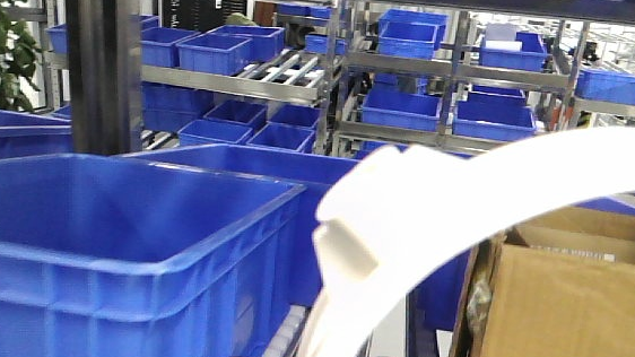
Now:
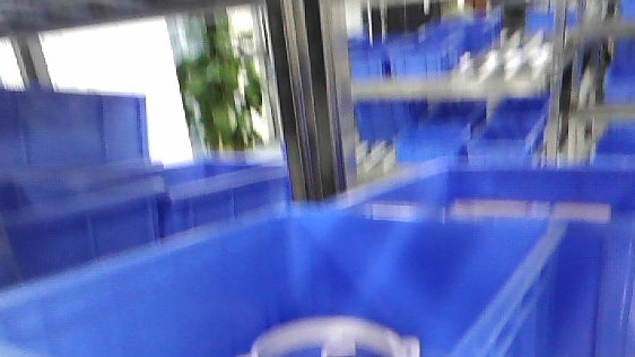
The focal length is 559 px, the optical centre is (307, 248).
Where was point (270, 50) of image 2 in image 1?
[62, 5]
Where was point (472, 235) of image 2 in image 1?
[240, 187]
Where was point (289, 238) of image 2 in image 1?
[73, 181]
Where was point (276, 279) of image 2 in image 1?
[57, 216]
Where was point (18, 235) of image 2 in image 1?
out of view
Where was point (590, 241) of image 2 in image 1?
hidden
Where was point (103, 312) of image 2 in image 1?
out of view
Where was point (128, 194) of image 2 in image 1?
out of view
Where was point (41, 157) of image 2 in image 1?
out of view
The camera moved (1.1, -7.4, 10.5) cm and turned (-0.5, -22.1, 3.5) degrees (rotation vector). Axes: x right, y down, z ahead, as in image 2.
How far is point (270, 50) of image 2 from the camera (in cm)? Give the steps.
Match in image 1: (62, 5)
Lens distortion: small
With the camera's turn undone = (62, 5) rotated by (0.5, 22.1, -3.5) degrees = (278, 29)
Disparity in y = 29 - 50 = -21 px
Pixels from centre = 29 - 248 = -219 px
Depth = (focal length · move down - pixels from centre · move ahead) / disparity = (559 · (-7.4) - (-219) · 10.5) / (-21) = (-4136.6 - (-2299.5)) / (-21) = -1837.1 / (-21) = 87.5 cm
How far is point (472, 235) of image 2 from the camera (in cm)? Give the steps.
Match in image 1: (240, 187)
Lens distortion: small
With the camera's turn undone = (240, 187) rotated by (0.5, 22.1, -3.5) degrees = (456, 178)
Disparity in y = 178 - 235 = -57 px
Pixels from centre = 178 - 248 = -70 px
Depth = (focal length · move down - pixels from centre · move ahead) / disparity = (559 · (-7.4) - (-70) · 10.5) / (-57) = (-4136.6 - (-735)) / (-57) = -3401.6 / (-57) = 59.7 cm
